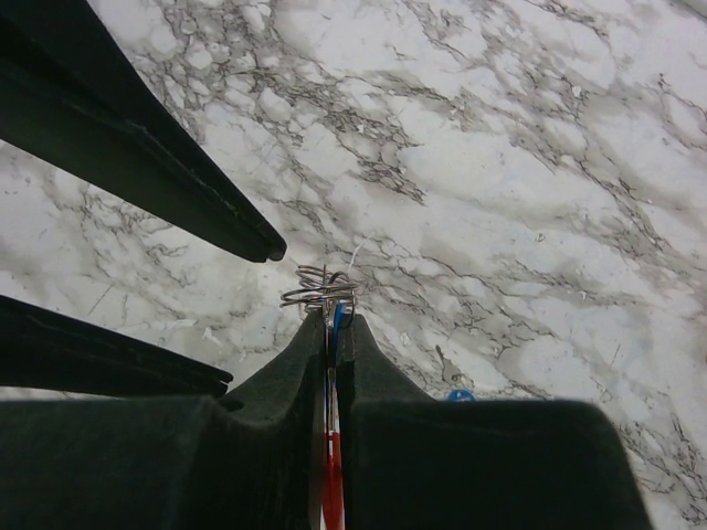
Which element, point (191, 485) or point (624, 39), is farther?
point (624, 39)

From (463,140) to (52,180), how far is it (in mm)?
372

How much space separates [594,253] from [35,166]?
1.643 feet

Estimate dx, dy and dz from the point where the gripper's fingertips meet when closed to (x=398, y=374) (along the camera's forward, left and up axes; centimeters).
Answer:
(-5.8, -1.6, -0.4)

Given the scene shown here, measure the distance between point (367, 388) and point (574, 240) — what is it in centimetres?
34.4

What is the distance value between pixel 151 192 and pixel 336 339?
0.190ft

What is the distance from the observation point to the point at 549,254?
366 millimetres

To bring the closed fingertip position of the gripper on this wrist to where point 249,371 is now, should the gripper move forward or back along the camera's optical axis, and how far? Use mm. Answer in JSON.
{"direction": "forward", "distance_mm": 197}

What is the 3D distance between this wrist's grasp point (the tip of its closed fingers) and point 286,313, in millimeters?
215

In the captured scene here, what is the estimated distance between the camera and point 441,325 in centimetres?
35.3

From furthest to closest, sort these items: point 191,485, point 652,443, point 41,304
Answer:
point 41,304
point 652,443
point 191,485

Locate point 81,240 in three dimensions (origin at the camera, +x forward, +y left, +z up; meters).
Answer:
(0.374, 0.238, 0.023)

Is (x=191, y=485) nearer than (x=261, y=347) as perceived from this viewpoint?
Yes

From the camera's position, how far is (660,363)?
34.4 centimetres

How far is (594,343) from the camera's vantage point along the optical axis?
348 millimetres

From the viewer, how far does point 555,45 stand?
1.362ft

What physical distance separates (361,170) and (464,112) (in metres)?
0.111

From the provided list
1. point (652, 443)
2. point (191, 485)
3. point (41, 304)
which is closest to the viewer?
point (191, 485)

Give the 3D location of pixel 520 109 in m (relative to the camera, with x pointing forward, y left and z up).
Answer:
(0.399, -0.153, 0.145)

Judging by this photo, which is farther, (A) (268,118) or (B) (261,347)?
(A) (268,118)

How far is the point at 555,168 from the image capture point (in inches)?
15.14

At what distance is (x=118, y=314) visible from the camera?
0.358m

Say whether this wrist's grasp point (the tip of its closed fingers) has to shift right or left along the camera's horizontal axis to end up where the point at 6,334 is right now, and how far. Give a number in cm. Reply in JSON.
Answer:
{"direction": "left", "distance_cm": 4.2}

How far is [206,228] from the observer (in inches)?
3.68

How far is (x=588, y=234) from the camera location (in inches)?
14.56

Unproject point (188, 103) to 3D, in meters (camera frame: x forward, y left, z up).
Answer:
(0.404, 0.156, 0.153)

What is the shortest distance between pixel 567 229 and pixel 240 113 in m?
0.310
